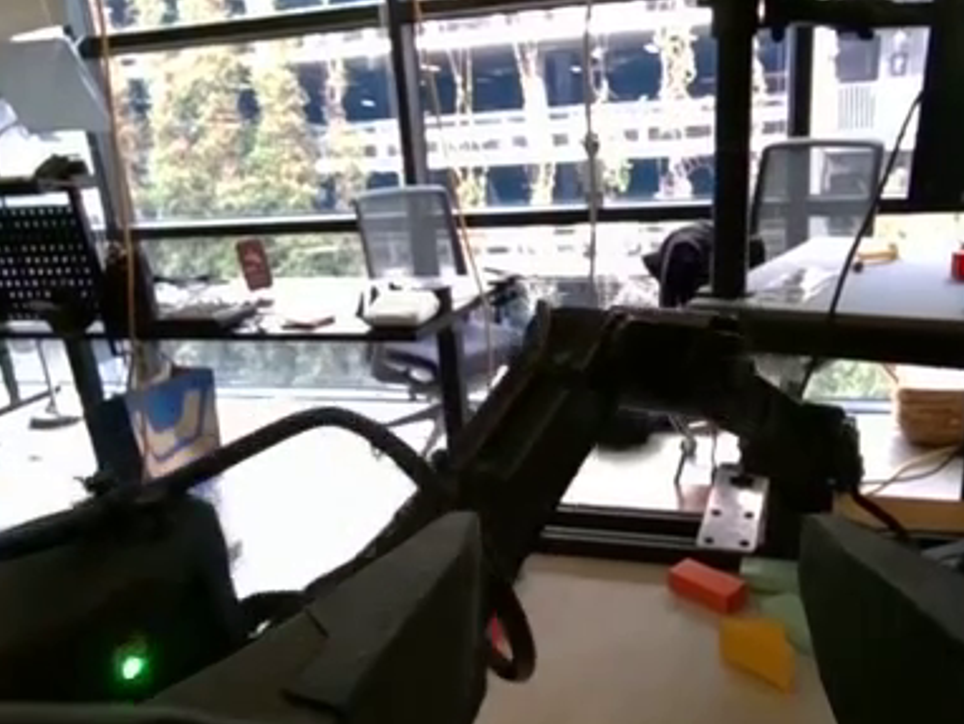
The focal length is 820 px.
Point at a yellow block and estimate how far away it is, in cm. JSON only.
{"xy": [753, 636], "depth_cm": 58.2}
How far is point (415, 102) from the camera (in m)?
3.424
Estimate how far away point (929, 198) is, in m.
0.840
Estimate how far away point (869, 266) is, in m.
1.184
